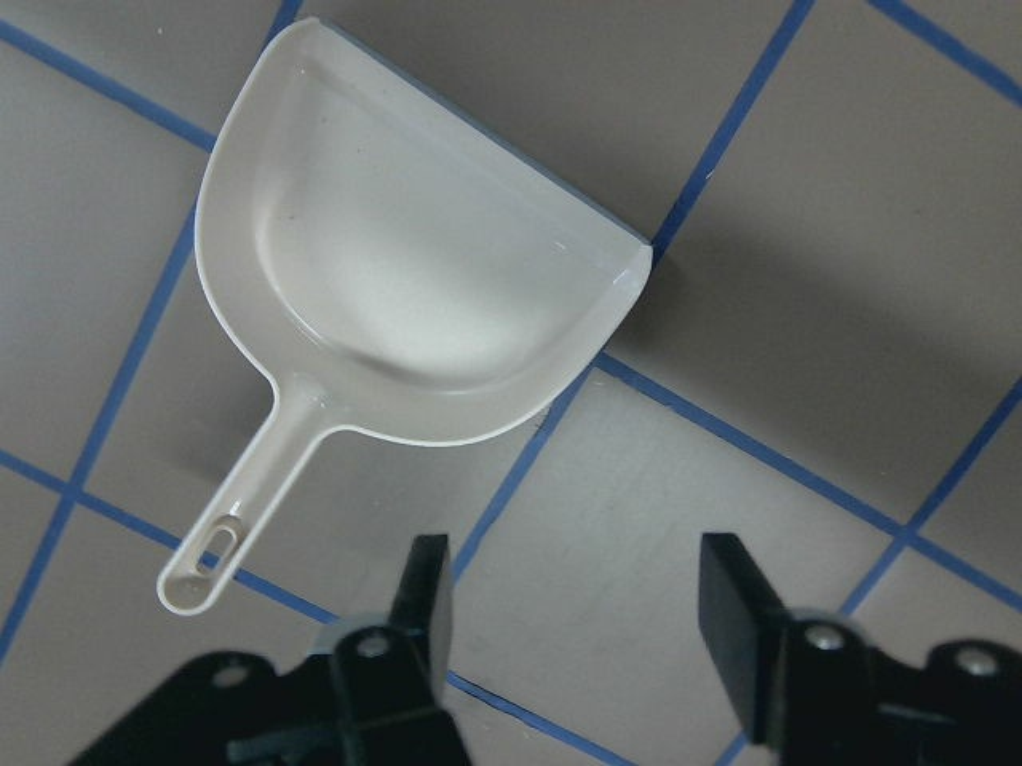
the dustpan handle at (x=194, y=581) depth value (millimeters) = 385
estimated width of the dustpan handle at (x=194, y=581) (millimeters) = 30
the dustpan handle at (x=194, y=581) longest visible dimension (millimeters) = 129
